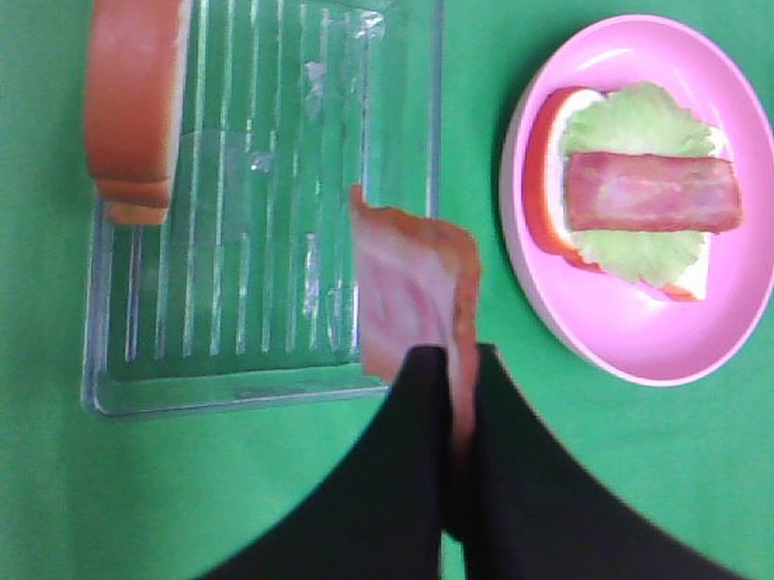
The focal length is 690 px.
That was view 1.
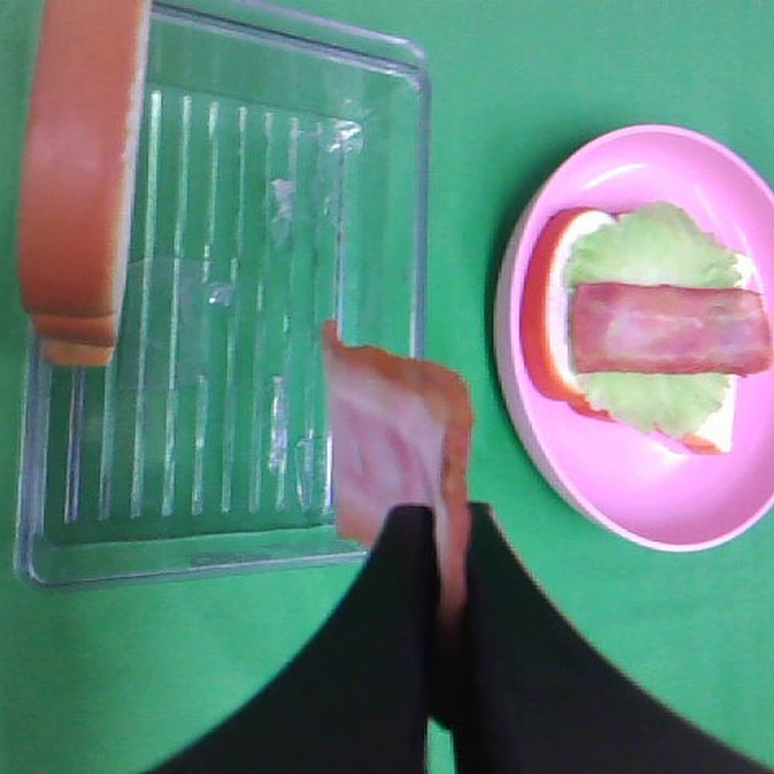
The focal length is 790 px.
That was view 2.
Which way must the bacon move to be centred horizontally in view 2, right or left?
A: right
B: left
B: left
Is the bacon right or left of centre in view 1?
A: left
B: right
B: right
